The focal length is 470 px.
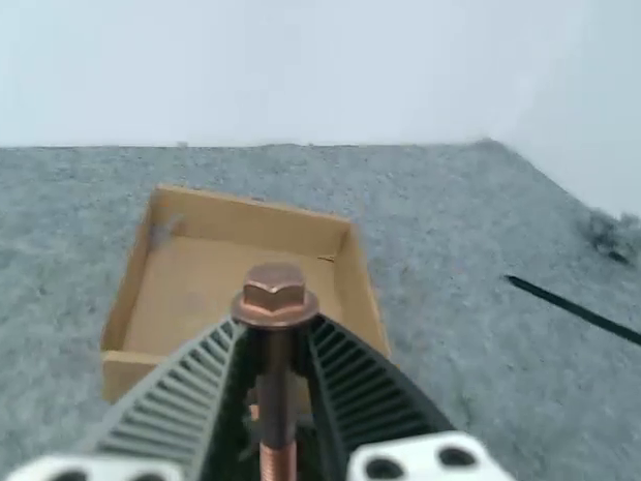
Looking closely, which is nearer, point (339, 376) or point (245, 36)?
point (339, 376)

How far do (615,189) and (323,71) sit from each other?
42.9cm

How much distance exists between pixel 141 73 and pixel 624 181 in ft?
1.978

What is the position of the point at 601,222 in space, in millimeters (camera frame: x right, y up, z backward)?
(343, 21, -577)

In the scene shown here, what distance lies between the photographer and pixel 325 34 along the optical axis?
48.0cm

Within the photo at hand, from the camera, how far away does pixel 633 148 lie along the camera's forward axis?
0.608 meters

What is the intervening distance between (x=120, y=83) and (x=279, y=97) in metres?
0.161

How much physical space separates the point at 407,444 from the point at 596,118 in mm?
703

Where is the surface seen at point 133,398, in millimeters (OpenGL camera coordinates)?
(-34, -29, -86)

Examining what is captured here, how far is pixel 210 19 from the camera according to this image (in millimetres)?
418

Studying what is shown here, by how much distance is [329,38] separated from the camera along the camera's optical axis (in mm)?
485

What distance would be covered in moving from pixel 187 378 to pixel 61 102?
0.407m

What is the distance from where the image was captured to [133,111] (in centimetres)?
44.5

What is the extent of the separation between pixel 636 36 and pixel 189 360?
2.304 ft

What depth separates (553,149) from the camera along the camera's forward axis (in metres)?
0.704

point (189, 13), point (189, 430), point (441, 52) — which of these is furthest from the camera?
point (441, 52)

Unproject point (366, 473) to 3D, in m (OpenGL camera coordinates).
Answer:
(0.007, -0.034, -0.068)

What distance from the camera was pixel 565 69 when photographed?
2.202 ft

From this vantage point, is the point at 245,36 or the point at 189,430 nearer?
the point at 189,430

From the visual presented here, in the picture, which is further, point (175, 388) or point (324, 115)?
point (324, 115)

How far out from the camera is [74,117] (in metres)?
0.425

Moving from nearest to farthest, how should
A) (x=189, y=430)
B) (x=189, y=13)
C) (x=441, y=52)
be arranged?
(x=189, y=430), (x=189, y=13), (x=441, y=52)

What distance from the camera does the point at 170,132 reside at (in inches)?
18.76
